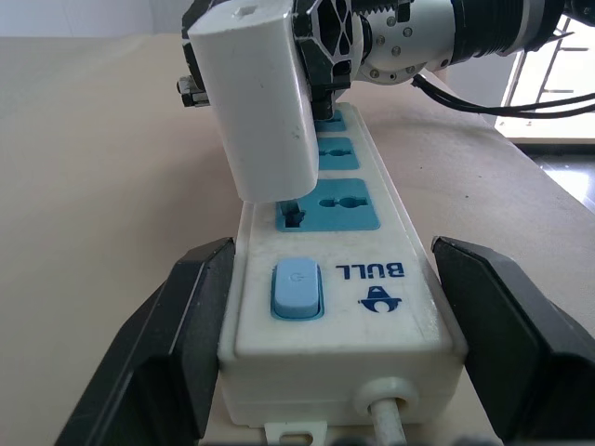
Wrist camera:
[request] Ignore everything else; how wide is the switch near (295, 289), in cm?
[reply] About 1.3 centimetres
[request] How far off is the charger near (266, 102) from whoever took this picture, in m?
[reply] About 0.088 metres
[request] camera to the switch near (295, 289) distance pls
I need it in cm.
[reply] About 9.2 centimetres
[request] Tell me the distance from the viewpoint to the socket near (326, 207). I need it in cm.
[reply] About 13.2 centimetres
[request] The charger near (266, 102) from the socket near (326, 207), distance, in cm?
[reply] About 5.2 centimetres
